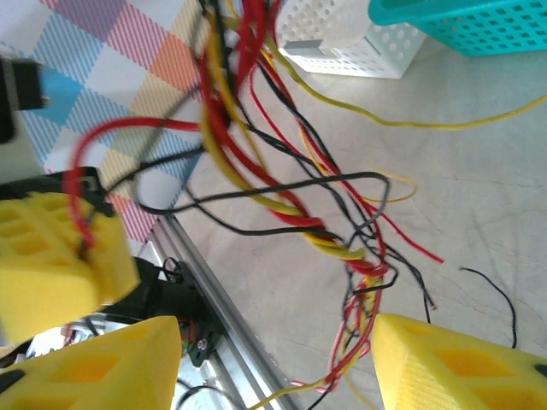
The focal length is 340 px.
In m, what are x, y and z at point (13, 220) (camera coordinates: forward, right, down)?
(0.129, -0.100, 0.006)

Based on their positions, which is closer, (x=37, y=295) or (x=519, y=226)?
(x=37, y=295)

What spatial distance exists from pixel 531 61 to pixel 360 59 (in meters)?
0.16

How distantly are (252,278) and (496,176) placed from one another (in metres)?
0.30

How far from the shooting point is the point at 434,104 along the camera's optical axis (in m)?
0.33

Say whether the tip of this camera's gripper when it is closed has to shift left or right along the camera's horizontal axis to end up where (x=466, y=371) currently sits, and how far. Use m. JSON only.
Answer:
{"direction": "right", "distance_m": 0.041}

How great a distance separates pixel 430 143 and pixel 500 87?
7.1 centimetres

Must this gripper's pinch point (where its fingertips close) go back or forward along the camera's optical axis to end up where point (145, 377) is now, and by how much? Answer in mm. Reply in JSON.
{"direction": "back", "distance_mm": 21}

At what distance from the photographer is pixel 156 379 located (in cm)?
7.8

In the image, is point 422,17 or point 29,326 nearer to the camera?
point 29,326

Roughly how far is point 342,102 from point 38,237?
1.289ft

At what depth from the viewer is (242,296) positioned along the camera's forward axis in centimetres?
44.9

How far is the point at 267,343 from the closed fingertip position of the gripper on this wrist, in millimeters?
315

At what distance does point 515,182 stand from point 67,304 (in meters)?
0.30

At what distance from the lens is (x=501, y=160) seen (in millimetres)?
267

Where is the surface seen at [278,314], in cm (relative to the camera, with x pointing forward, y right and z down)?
(38.8, 1.0, 12.6)

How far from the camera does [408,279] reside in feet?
0.95

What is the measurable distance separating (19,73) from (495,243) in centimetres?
31.2

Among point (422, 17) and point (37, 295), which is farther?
point (422, 17)

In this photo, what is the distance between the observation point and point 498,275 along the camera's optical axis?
0.24m

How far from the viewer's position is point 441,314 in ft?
0.85

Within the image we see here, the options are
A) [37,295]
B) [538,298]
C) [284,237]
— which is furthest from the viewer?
[284,237]

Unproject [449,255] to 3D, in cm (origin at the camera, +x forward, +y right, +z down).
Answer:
(27.1, 14.6, 4.0)

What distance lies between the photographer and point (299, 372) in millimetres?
336

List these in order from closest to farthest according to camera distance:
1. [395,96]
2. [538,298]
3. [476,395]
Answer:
[476,395] → [538,298] → [395,96]

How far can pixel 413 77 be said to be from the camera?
1.203 ft

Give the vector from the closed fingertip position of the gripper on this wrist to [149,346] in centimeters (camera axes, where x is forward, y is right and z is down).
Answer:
(-1.8, -2.8, -0.4)
